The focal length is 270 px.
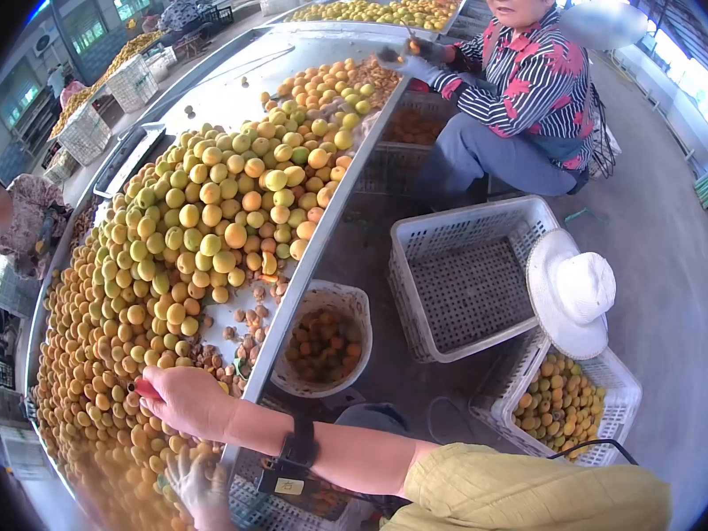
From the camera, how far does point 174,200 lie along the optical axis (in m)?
0.443

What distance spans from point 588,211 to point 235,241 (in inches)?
62.66

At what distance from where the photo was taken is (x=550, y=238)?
0.641m

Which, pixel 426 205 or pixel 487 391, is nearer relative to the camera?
pixel 487 391

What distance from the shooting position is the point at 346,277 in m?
0.924

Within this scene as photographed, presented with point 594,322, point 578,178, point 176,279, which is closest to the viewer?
point 176,279

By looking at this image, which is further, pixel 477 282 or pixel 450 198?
pixel 477 282

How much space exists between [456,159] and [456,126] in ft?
0.302

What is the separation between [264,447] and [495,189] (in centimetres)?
120.4

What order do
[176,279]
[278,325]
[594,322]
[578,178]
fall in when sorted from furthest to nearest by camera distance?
[578,178], [594,322], [176,279], [278,325]

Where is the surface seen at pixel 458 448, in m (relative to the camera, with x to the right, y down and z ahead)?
(0.106, 0.190, 0.219)

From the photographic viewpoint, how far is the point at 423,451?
0.786ft

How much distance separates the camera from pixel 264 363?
38.3 centimetres

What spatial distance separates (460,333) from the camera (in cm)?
82.8

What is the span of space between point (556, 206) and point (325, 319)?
112.0 centimetres

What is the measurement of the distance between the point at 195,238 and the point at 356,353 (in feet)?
1.665

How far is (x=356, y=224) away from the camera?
98.8cm

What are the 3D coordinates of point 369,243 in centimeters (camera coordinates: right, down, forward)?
(5.3, -7.7, 95.7)

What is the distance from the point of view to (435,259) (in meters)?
0.925

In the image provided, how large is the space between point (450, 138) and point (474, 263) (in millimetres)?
493

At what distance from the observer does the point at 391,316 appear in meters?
0.851

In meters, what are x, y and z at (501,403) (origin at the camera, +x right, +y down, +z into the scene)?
(0.368, 0.351, 0.550)

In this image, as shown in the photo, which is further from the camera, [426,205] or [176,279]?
[426,205]
